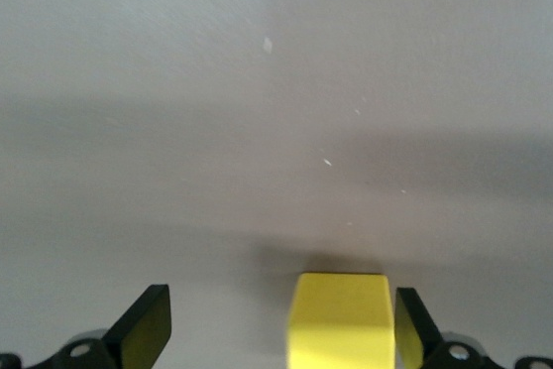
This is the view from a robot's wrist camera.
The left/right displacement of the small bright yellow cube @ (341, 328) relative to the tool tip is 2.4 centimetres to the right.
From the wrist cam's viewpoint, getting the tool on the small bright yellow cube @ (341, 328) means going down.
